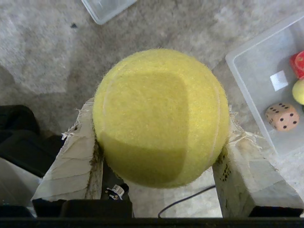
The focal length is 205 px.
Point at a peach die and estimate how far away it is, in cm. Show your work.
Position in the image: (281, 116)
Edges: (274, 103), (290, 129)
Span in pixels = √((290 - 274)² + (129 - 103)²) = 31 px
True span ≈ 6.7 cm
Distance = focal length × true span / span in pixels = 205 × 6.7 / 31 = 44.3 cm
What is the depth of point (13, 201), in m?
0.312
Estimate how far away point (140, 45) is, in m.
0.450
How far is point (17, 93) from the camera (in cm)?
50.9
